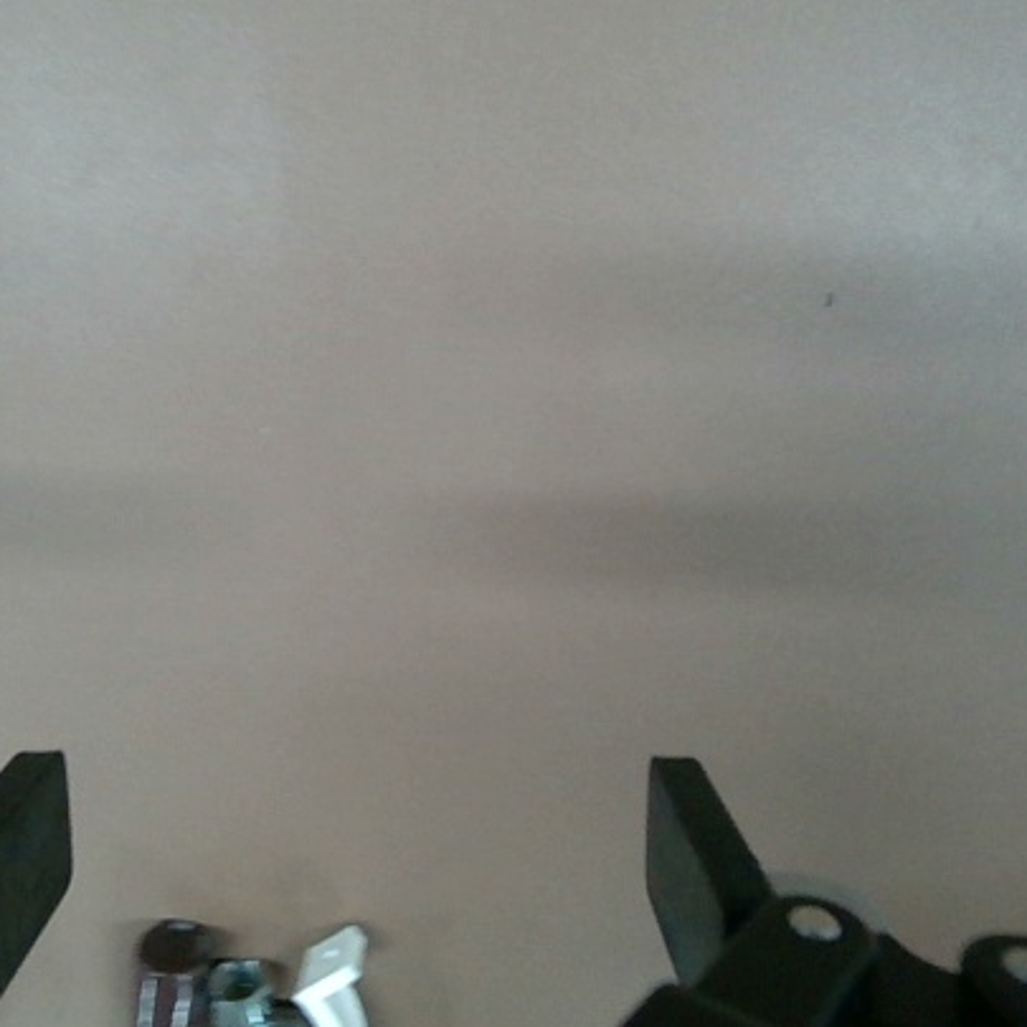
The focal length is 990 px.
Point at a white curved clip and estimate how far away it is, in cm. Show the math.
Pixel: (328, 1000)
Edges: (297, 983), (358, 981)
Span in pixels = √((358 - 297)² + (983 - 981)²) = 61 px
Actual span ≈ 2.4 cm
Distance from the camera = focal length · actual span / span in pixels = 990 · 2.4 / 61 = 39.0 cm
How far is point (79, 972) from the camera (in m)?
0.407
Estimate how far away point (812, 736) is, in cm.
37.7
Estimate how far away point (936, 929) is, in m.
0.395
